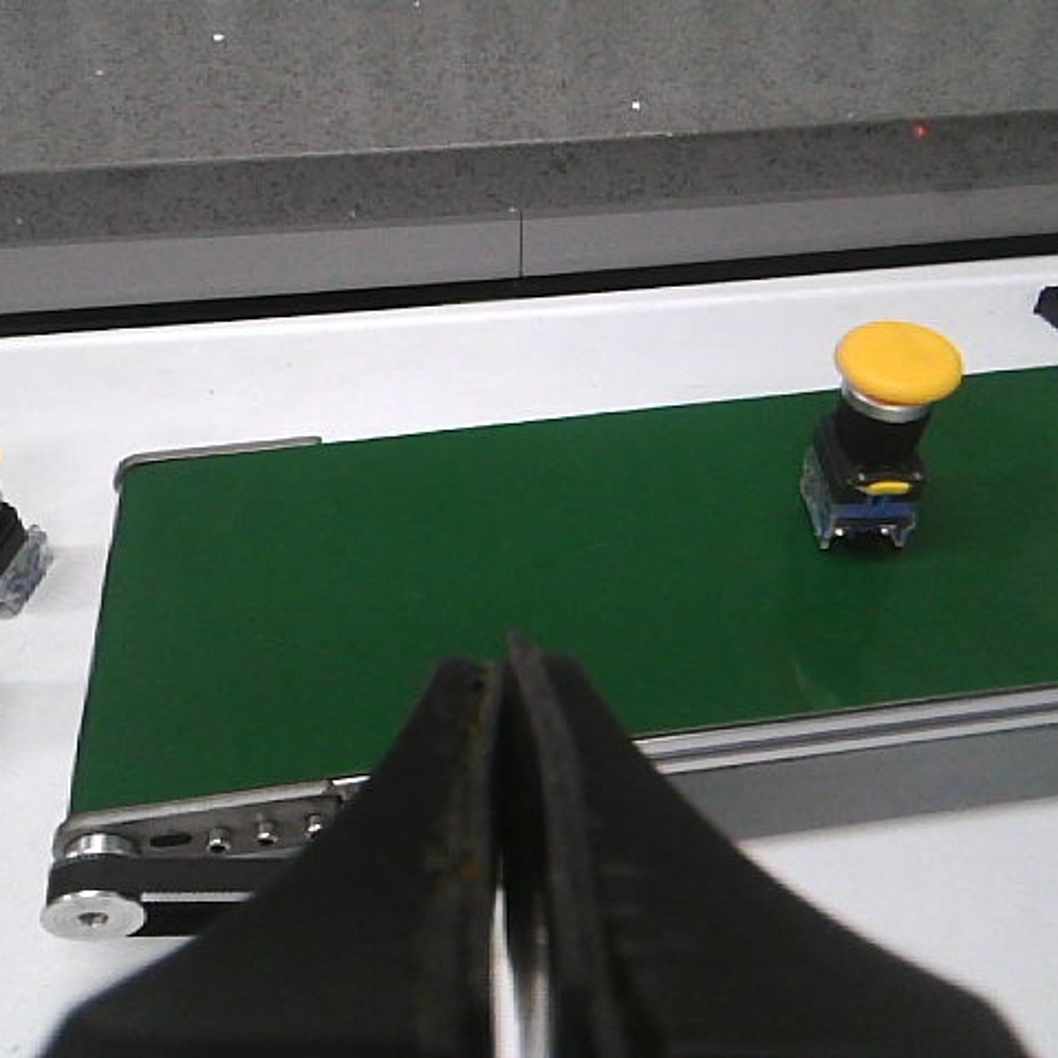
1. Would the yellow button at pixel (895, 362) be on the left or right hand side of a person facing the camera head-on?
Left.
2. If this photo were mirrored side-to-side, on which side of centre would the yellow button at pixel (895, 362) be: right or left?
Left.
